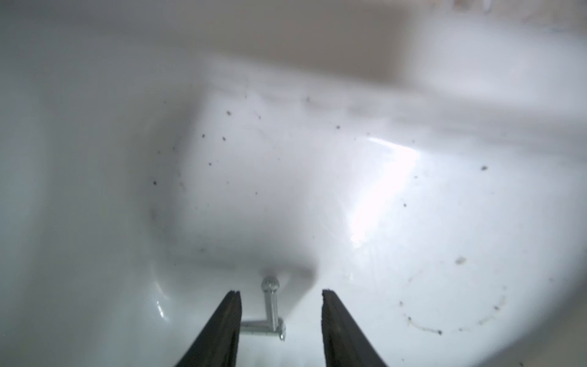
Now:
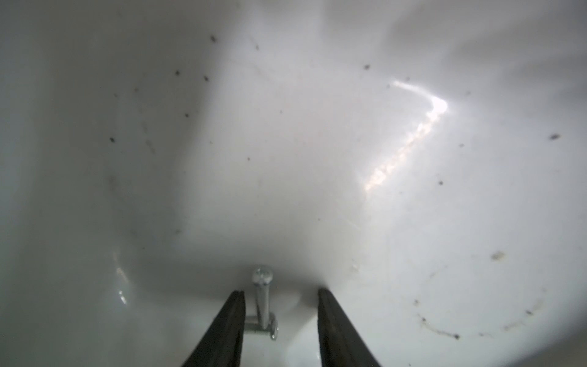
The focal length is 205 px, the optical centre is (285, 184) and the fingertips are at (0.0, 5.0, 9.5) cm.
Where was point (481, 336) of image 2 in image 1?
[460, 331]
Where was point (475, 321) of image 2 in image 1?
[454, 318]
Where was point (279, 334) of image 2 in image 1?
[287, 335]
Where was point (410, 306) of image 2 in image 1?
[396, 307]
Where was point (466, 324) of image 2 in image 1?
[446, 320]
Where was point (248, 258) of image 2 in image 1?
[260, 269]
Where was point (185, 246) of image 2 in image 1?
[207, 260]
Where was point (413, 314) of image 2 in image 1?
[400, 314]
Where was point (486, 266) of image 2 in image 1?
[453, 270]
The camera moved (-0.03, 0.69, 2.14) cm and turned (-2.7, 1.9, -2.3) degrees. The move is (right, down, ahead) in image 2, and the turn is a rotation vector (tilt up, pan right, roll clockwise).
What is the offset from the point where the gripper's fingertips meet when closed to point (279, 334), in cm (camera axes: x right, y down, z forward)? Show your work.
Same point in image 1: (287, 335)
Lens distortion: small, but non-square pixels can throw off triangulation
Estimated depth ≈ 10.3 cm
Right of the camera ≈ -0.3 cm
Down from the camera ≈ 7.1 cm
From the fingertips = (right, down, depth) - fingertips = (-0.3, 7.1, 10.3) - (0.0, 5.0, 9.5) = (-0.3, 2.1, 0.8) cm
Would the fingertips close on that exact spot? no
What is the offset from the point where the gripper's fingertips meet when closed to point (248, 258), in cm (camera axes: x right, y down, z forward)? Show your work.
Same point in image 1: (260, 269)
Lens distortion: small
Corrected for the turn = (260, 269) rotated by (2.7, -1.9, 2.3) degrees = (250, 257)
Shift in x = 250 - 248 = 2 px, too small to triangulate
Estimated depth ≈ 8.7 cm
Right of the camera ≈ -1.6 cm
Down from the camera ≈ 3.0 cm
From the fingertips = (right, down, depth) - fingertips = (-1.6, 3.0, 8.7) - (0.0, 5.0, 9.5) = (-1.6, -2.0, -0.8) cm
Would the fingertips close on that exact spot? no
